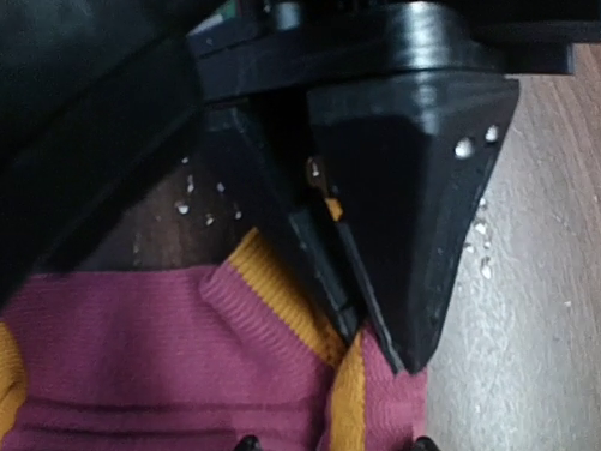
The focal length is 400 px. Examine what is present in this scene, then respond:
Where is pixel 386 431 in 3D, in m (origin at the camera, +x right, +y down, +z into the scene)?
(0.021, 0.051, 0.089)

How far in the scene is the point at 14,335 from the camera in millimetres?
120

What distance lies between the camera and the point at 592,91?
5.14 inches

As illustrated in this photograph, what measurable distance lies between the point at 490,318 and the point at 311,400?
6.4cm

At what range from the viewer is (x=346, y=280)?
96mm

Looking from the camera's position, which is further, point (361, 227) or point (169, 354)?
point (169, 354)

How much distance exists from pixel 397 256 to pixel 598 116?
0.13 metres

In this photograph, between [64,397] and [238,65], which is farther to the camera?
[64,397]

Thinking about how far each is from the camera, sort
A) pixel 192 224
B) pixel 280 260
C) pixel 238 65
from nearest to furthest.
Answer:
pixel 238 65 < pixel 280 260 < pixel 192 224

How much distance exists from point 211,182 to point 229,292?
41mm

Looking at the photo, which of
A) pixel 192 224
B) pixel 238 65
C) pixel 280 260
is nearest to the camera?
pixel 238 65

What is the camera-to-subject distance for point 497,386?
11.8 centimetres

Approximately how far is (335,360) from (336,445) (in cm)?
2.6

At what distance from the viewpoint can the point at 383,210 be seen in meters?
0.06

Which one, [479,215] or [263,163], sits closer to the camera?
[263,163]

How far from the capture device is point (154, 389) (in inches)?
4.66

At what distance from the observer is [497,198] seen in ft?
0.42

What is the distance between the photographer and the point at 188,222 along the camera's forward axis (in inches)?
5.10

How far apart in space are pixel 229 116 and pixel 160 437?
107 mm

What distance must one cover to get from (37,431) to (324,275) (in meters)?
0.12

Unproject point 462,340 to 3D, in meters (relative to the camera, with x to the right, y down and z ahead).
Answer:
(0.053, 0.037, 0.121)

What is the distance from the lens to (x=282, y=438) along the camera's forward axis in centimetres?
11.5

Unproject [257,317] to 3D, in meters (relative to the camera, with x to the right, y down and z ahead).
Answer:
(-0.012, 0.025, 0.109)
